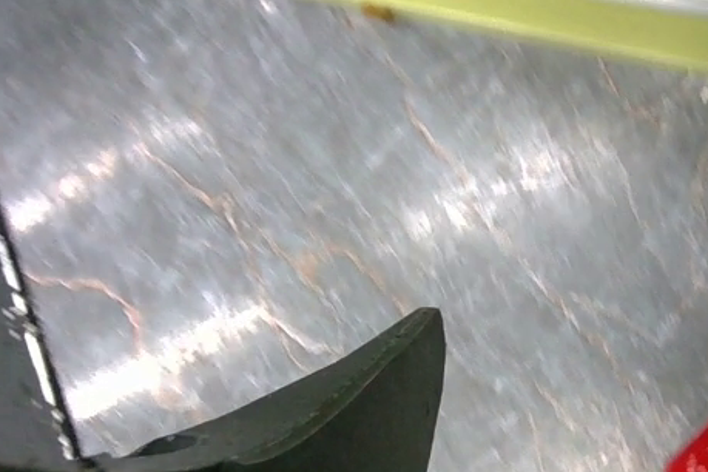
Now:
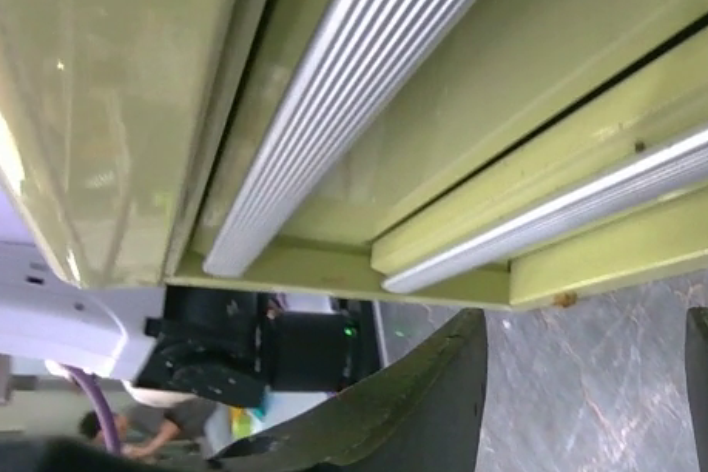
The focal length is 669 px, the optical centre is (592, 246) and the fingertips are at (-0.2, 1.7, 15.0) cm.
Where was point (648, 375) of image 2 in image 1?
[513, 112]
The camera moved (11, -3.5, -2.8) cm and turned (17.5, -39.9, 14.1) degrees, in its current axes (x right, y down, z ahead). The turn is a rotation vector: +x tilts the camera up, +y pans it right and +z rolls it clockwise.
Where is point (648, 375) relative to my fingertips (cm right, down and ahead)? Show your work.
Same point in image 1: (513, 112)
Lens distortion: small
Corrected for the turn = (513, 112) rotated by (-17.5, 39.9, -14.1) degrees = (1016, 281)
Shift in x = 1016 - 648 = 368 px
Pixels from centre = 1016 - 592 = 424 px
Depth = (focal length * move right - pixels from centre * move ahead) / shift = (669 * 11 - 424 * (-2.8)) / 368 = (7359 - (-1187.2)) / 368 = 8546.2 / 368 = 23.2 cm
Right of the camera = (x - centre x) * depth / focal length = (648 - 592) * 23.2 / 669 = 1.9 cm
Down from the camera = (y - centre y) * depth / focal length = (375 - 246) * 23.2 / 669 = 4.5 cm
From the fingertips = (right, down, depth) - fingertips = (1.9, 4.5, 23.2) - (-0.2, 1.7, 15.0) = (2.1, 2.8, 8.2) cm
If I closed now, would that point be between the fingertips? no
